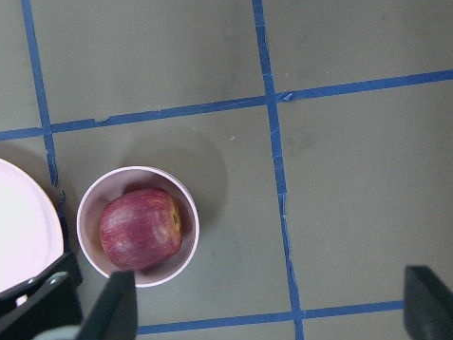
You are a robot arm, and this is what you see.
**Before I do anything, I need to know how wide the dark red apple is. Measure in cm.**
7.5 cm

